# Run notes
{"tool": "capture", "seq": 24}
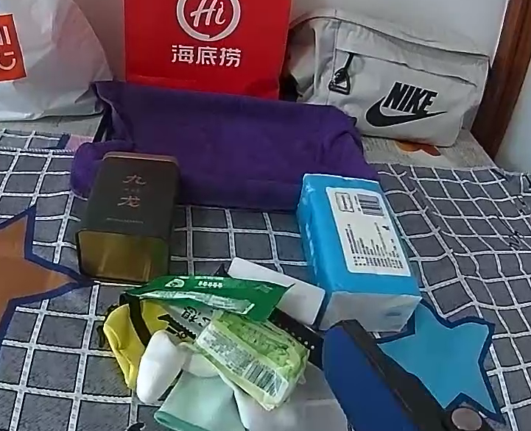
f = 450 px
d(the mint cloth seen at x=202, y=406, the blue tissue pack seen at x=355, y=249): 18.8 cm.
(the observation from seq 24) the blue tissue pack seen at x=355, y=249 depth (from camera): 39.9 cm.
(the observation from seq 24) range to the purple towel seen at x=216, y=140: 58.8 cm.
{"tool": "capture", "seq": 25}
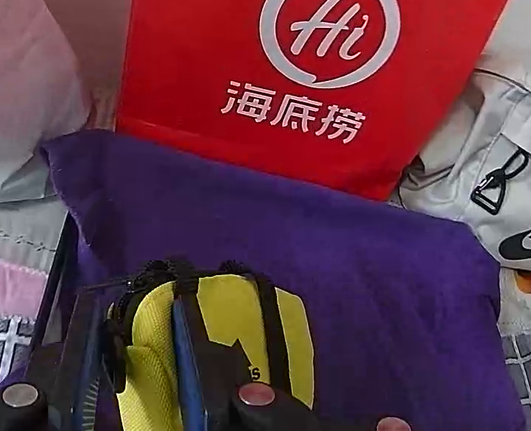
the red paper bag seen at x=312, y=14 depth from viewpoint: 23.7 cm.
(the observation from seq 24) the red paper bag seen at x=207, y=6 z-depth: 55.2 cm.
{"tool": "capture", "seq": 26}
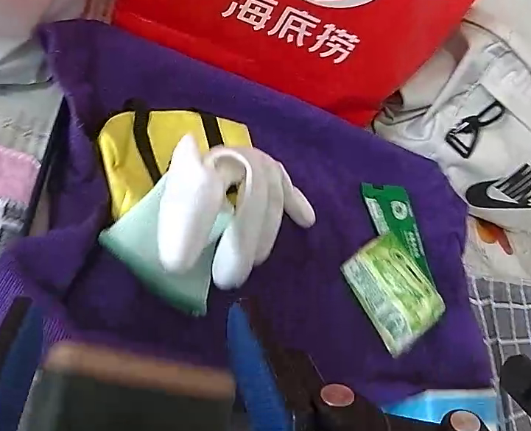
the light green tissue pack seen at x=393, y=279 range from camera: 30.0 cm.
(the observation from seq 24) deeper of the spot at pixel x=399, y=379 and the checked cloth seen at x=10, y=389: The checked cloth seen at x=10, y=389.
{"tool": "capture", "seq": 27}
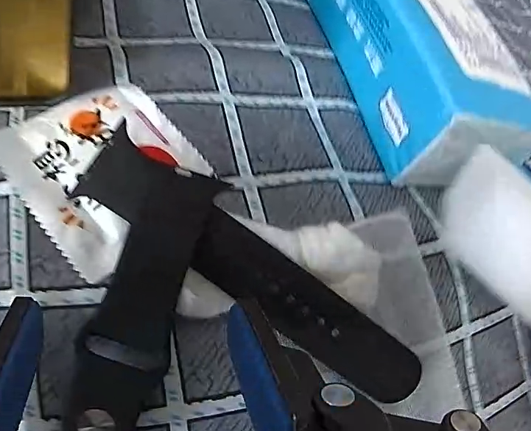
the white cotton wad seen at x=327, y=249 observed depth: 14.6 cm.
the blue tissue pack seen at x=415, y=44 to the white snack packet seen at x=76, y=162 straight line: 14.2 cm.
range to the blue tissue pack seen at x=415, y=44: 17.3 cm.
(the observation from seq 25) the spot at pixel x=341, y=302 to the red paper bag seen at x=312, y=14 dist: 19.1 cm.
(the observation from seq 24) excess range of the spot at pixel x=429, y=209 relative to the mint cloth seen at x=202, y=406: 26.9 cm.
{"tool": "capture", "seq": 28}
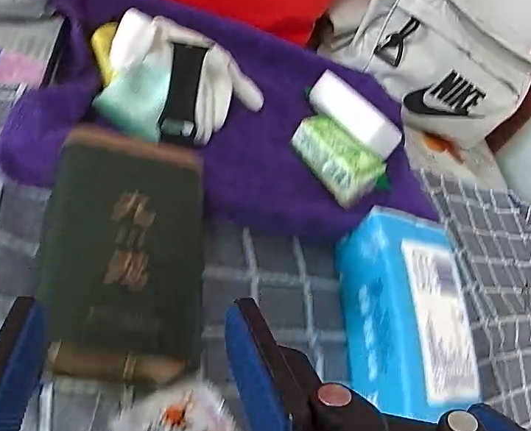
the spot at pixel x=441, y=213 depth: 47.7 cm.
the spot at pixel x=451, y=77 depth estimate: 49.3 cm.
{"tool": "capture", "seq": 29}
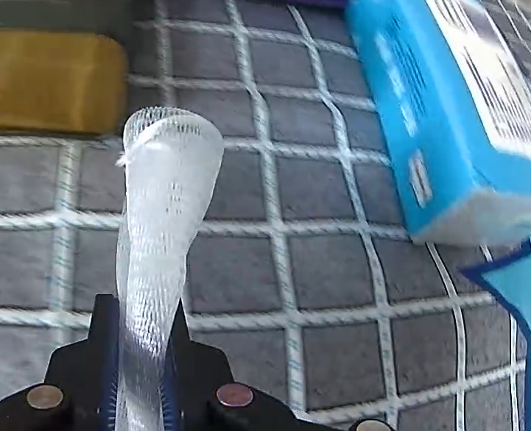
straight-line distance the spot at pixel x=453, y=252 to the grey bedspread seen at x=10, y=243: 20.4 cm.
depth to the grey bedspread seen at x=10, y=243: 14.6 cm.
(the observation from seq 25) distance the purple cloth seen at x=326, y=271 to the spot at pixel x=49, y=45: 24.0 cm.
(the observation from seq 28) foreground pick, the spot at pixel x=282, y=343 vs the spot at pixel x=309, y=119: The spot at pixel x=282, y=343.
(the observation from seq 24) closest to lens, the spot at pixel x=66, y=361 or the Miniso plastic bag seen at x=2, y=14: The spot at pixel x=66, y=361.
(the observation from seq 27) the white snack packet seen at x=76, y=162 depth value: 14.4 cm.
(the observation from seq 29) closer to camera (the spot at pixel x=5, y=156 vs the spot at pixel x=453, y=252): The spot at pixel x=5, y=156.
